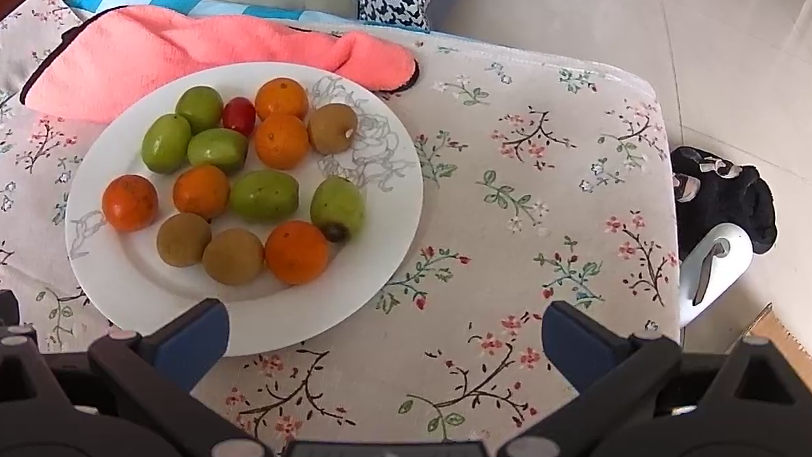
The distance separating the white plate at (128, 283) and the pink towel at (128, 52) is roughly 18.9 cm.
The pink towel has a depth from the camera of 32.8 cm.
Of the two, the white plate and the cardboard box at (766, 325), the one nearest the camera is the white plate.
